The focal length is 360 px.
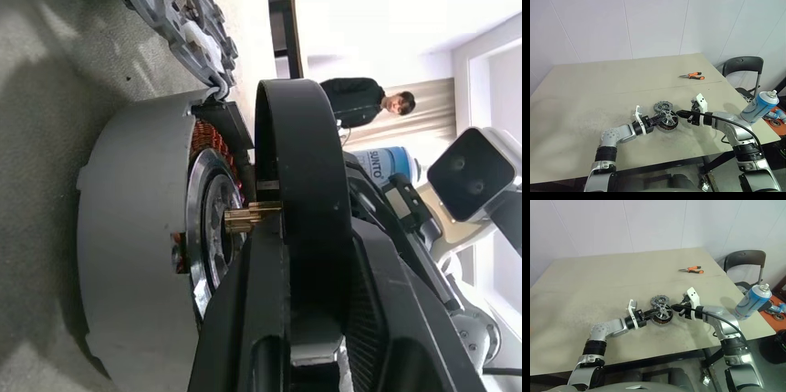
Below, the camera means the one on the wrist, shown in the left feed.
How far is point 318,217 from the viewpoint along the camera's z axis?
77 millimetres

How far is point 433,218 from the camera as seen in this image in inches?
7.75

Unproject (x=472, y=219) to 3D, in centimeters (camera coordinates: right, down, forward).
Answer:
(11.6, 1.3, 19.2)

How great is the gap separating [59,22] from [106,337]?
7.7 centimetres

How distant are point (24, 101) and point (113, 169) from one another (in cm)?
2.3

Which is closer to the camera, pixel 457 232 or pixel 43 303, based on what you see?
pixel 43 303

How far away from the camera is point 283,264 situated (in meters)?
0.071

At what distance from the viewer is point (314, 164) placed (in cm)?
8.2

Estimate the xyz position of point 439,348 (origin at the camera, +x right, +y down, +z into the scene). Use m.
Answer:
(0.029, 0.025, 0.057)

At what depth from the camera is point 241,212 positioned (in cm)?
10.9

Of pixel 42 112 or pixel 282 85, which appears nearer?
pixel 42 112

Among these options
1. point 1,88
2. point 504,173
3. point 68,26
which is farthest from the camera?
point 504,173

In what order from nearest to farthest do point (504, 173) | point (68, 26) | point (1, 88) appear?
point (1, 88)
point (68, 26)
point (504, 173)

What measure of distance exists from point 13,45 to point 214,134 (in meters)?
0.066

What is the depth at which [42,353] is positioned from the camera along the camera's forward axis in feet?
0.244

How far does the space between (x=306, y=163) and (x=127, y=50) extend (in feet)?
0.252

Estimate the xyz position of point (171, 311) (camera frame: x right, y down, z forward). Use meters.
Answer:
(-0.021, 0.027, 0.082)

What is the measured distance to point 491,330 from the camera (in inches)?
10.52

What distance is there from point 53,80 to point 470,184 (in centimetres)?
19.5

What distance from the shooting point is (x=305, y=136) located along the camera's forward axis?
8.6 cm

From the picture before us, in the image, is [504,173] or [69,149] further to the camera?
[504,173]

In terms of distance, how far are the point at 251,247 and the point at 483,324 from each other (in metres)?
0.269

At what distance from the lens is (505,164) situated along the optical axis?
0.593ft
